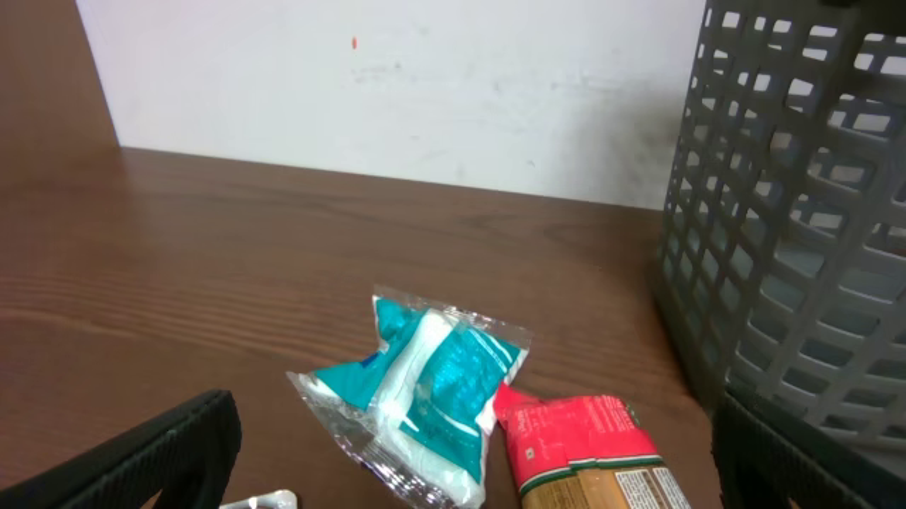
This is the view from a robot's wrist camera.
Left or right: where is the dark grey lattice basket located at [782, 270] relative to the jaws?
right

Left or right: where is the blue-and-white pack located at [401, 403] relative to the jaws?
left

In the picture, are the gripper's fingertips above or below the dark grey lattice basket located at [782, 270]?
Below.

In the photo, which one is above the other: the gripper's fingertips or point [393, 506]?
The gripper's fingertips.

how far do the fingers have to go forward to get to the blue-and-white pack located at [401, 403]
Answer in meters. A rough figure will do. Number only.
0.10

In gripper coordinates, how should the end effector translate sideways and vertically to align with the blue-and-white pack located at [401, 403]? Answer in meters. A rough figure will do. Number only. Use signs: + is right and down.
[-0.03, 0.10]

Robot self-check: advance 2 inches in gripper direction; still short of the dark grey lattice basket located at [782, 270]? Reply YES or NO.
YES.

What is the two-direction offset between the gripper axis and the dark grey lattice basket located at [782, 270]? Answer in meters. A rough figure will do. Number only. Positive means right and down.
[0.16, 0.03]

